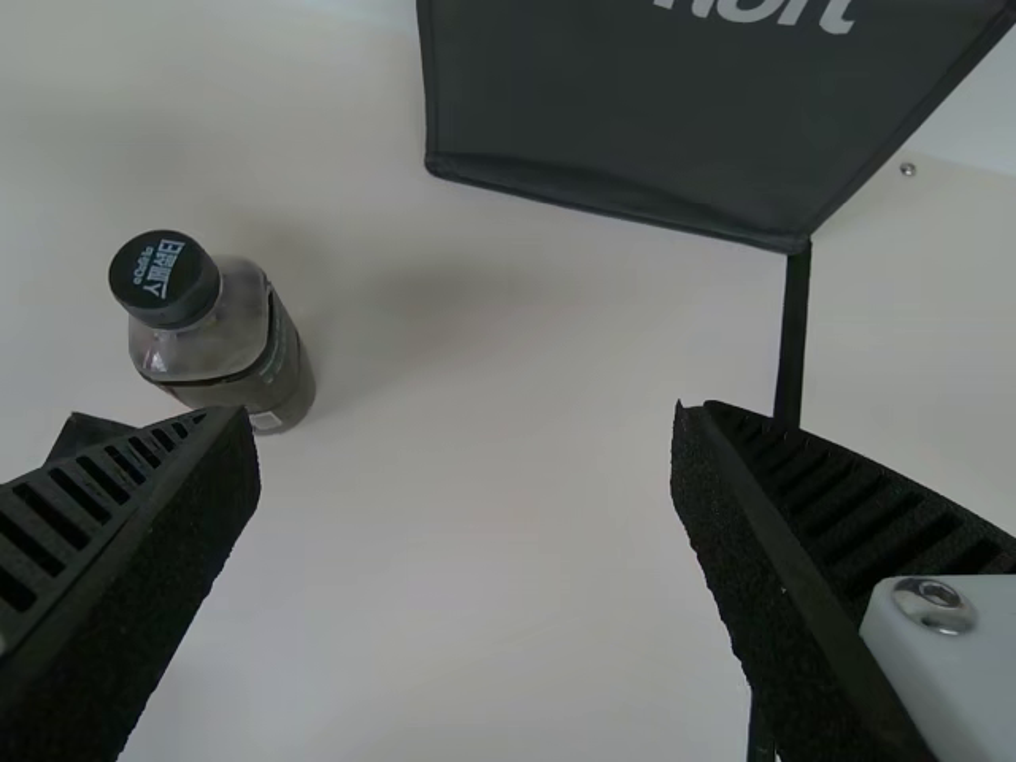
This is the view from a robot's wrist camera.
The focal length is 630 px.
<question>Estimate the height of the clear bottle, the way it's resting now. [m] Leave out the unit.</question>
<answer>0.163</answer>
